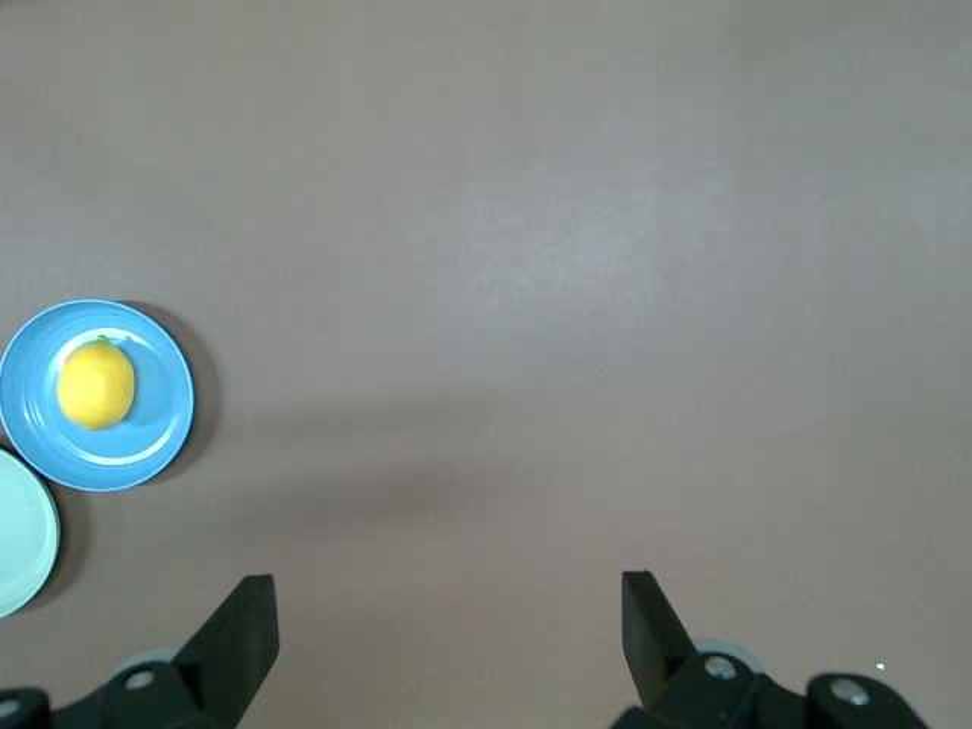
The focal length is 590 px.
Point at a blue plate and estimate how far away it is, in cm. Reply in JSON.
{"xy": [154, 413], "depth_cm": 62.1}
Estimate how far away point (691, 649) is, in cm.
11.5
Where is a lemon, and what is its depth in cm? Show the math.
Location: (96, 383)
Edges: (69, 358), (125, 415)
Span in the image = sqrt((125 - 69)^2 + (415 - 358)^2) = 80 px
Real span ≈ 7.4 cm
Distance from the camera = focal length * real span / span in the image = 590 * 7.4 / 80 = 54.6 cm
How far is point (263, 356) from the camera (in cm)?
62.1
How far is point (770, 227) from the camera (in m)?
0.61
